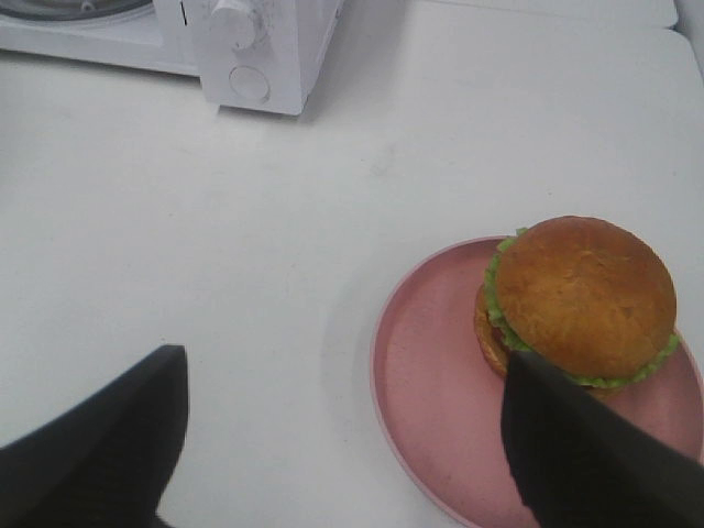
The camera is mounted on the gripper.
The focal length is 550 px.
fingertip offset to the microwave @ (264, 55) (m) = 0.065 left, then 0.054 up, then 0.390 forward
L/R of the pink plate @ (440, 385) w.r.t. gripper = right
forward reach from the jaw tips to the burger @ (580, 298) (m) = 0.166
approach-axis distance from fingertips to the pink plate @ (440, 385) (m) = 0.206
